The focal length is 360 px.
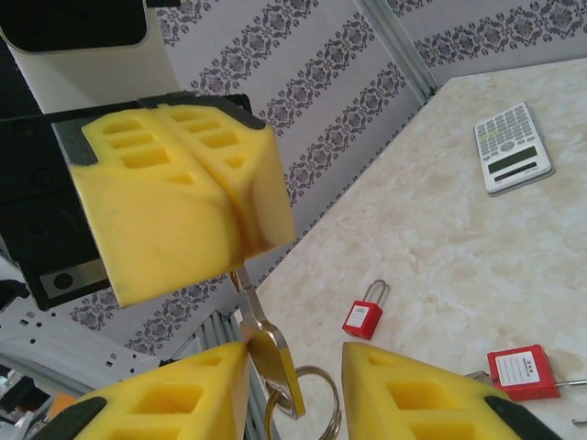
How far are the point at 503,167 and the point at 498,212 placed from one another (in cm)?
6.9

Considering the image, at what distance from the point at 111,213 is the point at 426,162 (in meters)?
0.64

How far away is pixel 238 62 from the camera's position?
0.72 metres

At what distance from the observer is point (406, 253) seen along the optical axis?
0.53 m

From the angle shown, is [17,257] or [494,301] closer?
[17,257]

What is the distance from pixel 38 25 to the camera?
0.360 feet

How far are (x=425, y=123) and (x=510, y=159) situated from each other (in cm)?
28.5

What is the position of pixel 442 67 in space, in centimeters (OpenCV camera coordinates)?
(32.8, -34.5, 78.9)

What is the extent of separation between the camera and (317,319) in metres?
0.57

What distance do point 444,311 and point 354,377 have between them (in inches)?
15.25

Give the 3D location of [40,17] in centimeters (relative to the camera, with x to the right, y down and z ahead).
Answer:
(-7.7, -6.3, 10.9)

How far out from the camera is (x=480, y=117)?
0.62 metres

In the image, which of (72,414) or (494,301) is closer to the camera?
(72,414)

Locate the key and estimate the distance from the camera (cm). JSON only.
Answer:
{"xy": [264, 348], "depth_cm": 8.6}

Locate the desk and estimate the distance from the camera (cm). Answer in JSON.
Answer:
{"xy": [459, 229], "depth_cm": 48.9}

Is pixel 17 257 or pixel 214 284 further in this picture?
pixel 214 284

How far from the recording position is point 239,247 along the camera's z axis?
2.84 inches

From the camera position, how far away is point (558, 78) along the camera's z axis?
55.1 cm

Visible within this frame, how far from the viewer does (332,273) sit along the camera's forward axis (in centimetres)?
62.2
